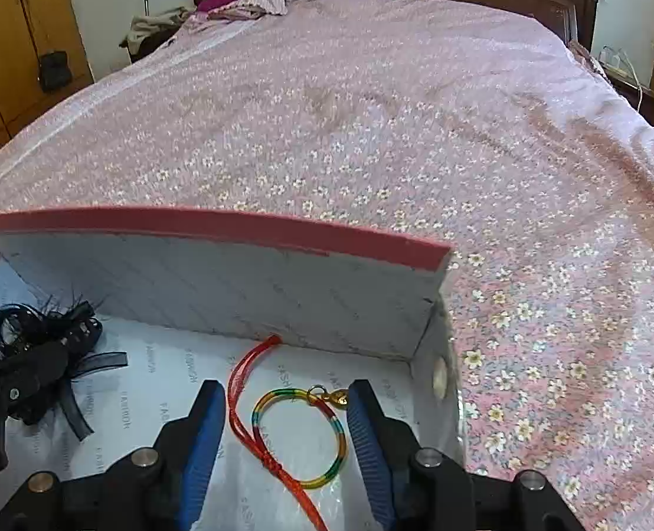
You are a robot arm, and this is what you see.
- pink flowered cover in frame: Y
- camera-to-pixel x=173, y=376 distance: 170 mm
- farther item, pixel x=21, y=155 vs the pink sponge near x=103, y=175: Not in the image
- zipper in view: N
